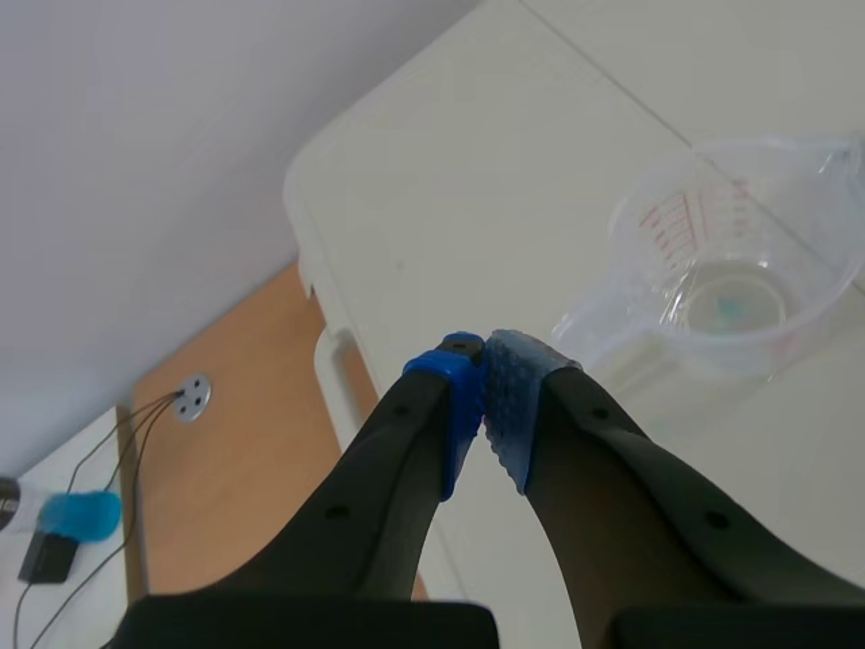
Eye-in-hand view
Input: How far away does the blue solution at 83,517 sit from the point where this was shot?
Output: Approx. 71.5 cm
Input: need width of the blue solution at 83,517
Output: Approx. 6.3 cm
